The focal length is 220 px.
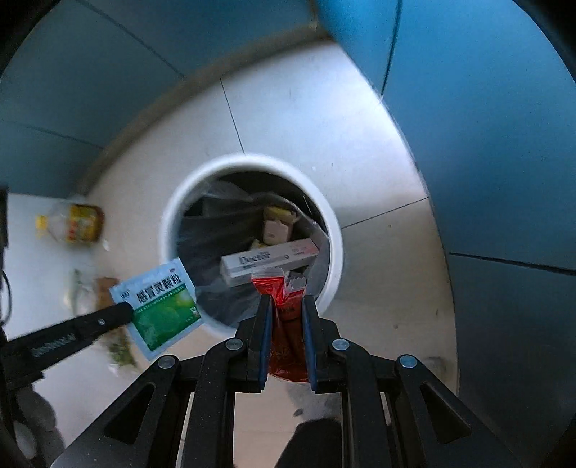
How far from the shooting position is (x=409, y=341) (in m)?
0.44

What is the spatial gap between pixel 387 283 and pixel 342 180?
25.0 centimetres

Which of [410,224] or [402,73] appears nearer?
[402,73]

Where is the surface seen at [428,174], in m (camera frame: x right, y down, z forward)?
(0.255, -0.127, 0.330)

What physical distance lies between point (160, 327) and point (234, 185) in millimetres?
205

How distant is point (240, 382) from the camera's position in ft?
0.21

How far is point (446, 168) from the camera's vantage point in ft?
0.84

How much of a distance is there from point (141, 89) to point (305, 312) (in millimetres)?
709

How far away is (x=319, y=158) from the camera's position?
0.48 metres

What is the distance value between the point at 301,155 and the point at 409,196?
0.867 feet

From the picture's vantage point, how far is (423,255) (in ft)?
1.41

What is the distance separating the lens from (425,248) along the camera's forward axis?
0.43 metres

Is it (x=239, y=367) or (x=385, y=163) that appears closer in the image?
(x=239, y=367)

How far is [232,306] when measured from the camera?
12.86 inches

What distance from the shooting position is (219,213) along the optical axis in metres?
0.33

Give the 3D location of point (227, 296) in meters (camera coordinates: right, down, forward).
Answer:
(-0.095, 0.081, 0.339)

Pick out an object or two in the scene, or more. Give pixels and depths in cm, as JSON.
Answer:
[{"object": "crumpled red wrapper", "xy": [281, 292], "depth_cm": 12.4}]
